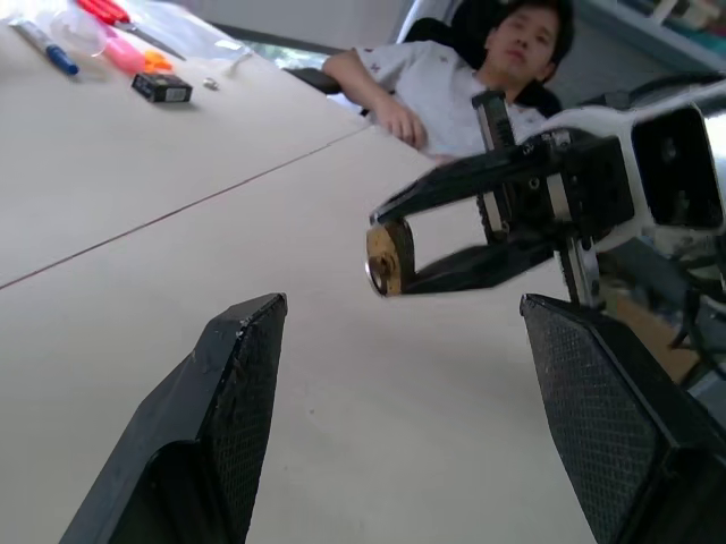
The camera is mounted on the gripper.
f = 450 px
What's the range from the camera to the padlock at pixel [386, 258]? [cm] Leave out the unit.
15.0
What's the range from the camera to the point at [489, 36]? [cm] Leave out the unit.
110.0
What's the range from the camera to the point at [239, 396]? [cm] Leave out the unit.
7.0
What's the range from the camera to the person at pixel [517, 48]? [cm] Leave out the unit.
105.4
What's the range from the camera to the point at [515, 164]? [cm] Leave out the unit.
17.0
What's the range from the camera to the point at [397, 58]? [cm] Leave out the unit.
108.3
